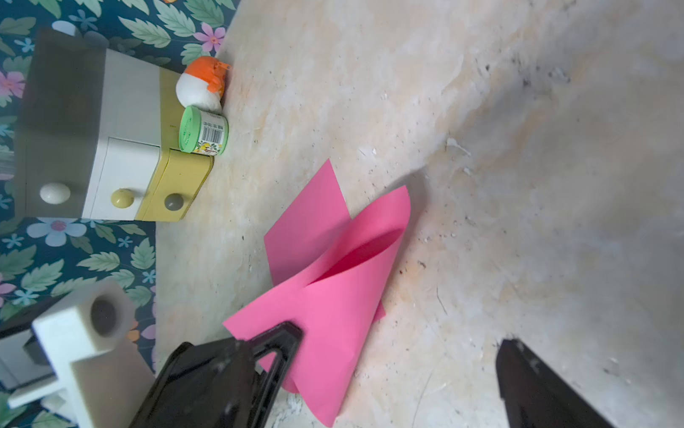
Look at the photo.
(1) Estimate how far the spot at (34, 26) lies from the spot at (528, 106) in the physical scene. In cm, please.
Solution: 71.9
(2) Quick one: the spot at (462, 160) nearer the lens than the spot at (528, 106)?
Solution: no
(3) How much distance separates the camera from the spot at (34, 26) (cm)?
Solution: 48.6
(4) Is the spot at (500, 401) less than 40 centimeters away from where the picture was taken?
Solution: yes
